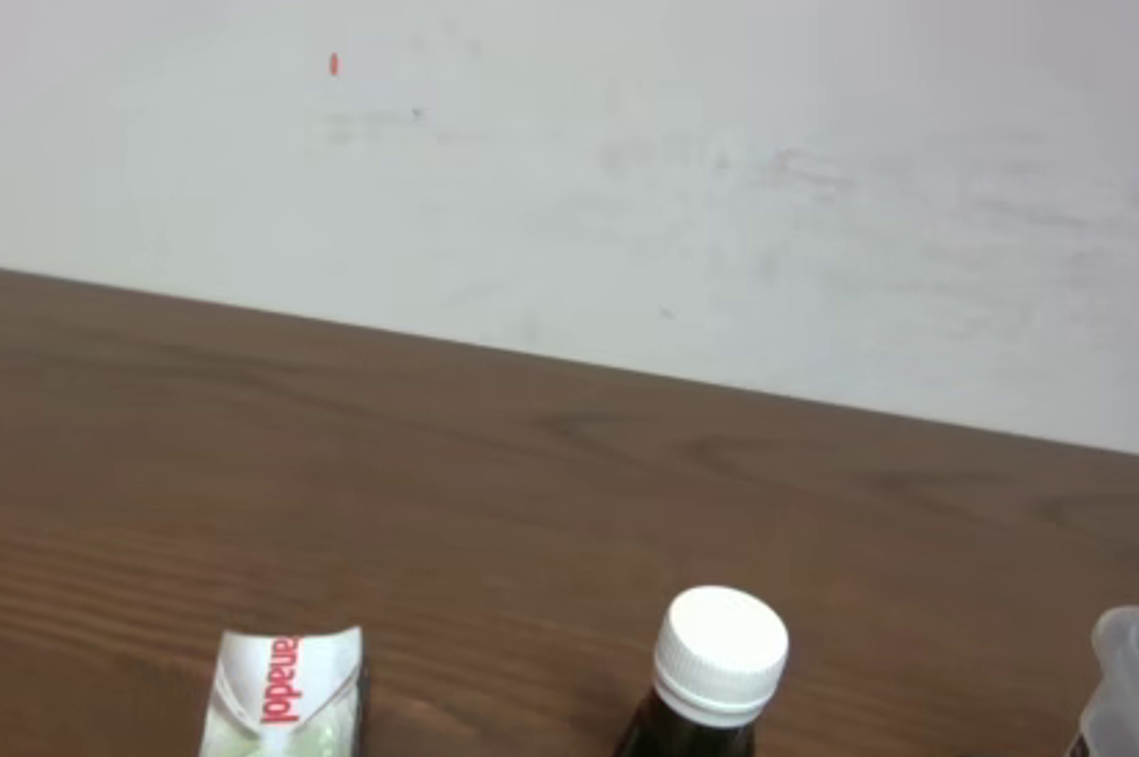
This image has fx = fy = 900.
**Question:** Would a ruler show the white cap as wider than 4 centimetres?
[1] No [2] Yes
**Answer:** [1] No

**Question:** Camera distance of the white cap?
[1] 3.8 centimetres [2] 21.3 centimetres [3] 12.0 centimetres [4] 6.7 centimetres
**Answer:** [2] 21.3 centimetres

